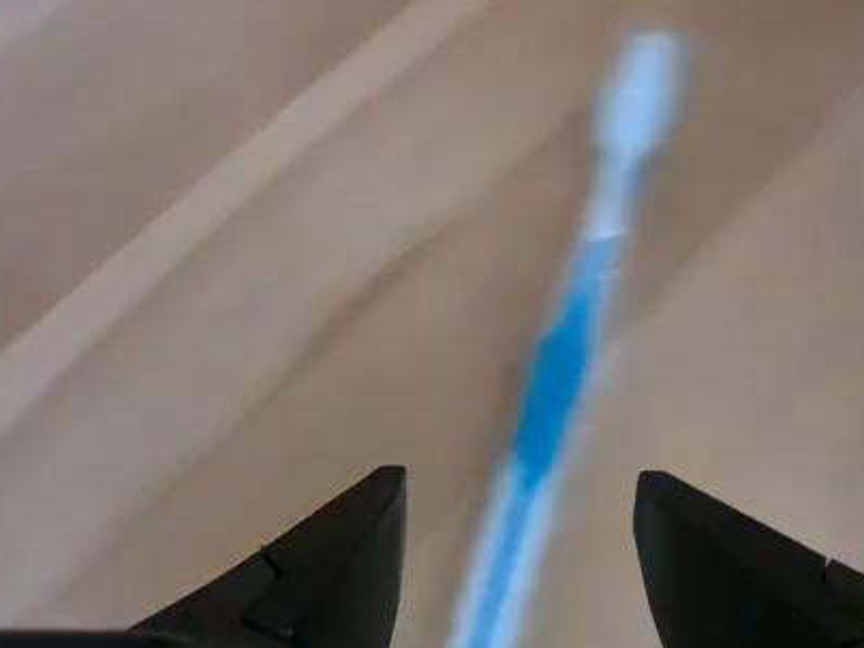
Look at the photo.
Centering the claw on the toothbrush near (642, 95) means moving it 3.8 centimeters to the right and 6.3 centimeters up.
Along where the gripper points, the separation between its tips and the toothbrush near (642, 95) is 9.7 centimeters.
